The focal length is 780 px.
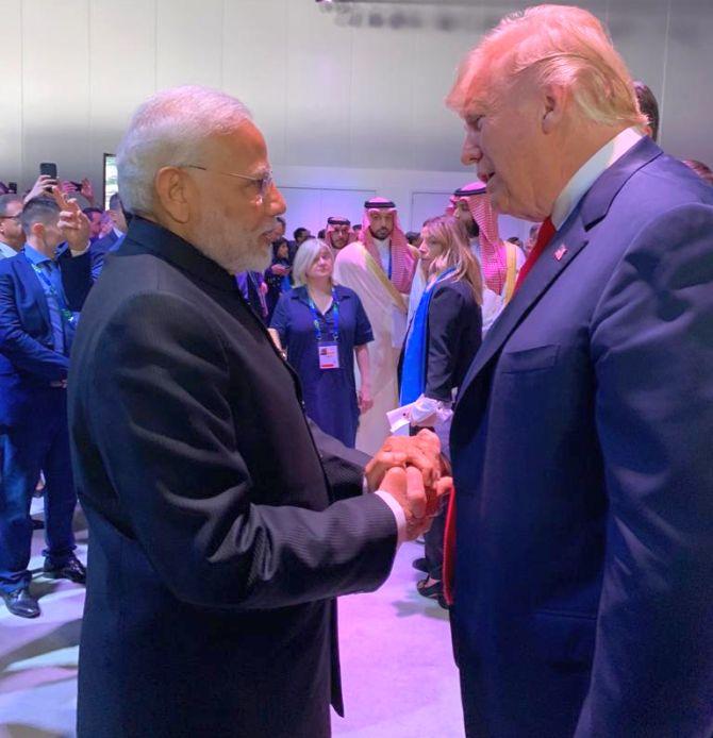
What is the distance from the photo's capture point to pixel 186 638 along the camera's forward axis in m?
1.23

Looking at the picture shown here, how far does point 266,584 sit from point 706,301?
27.7 inches

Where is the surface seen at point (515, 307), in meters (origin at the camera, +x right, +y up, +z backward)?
(0.22, 0.09, -1.08)

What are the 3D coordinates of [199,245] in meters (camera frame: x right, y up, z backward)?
(-0.27, 0.21, -1.33)

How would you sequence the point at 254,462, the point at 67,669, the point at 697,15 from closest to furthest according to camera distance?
the point at 254,462, the point at 67,669, the point at 697,15

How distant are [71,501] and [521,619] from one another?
3205 millimetres

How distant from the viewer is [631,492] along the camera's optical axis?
2.91 feet

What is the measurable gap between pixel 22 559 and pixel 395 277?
3.36m

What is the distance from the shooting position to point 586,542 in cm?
101

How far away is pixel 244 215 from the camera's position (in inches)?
52.9

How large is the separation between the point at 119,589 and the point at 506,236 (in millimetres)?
10219

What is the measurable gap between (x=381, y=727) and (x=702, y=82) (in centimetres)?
1077

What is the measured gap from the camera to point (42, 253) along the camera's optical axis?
3.78 meters

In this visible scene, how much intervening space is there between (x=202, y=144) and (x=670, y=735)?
1.08 m

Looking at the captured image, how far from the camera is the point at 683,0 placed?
10.7 meters

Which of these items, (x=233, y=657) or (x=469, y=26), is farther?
(x=469, y=26)

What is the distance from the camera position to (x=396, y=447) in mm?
1557

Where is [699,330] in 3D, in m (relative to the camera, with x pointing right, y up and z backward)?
(0.38, 0.04, -0.86)

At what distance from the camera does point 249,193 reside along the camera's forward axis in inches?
52.6

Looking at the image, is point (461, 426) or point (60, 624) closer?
point (461, 426)

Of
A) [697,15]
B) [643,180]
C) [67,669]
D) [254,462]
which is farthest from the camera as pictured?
[697,15]

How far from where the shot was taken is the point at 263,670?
129 centimetres

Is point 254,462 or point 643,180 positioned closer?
point 643,180
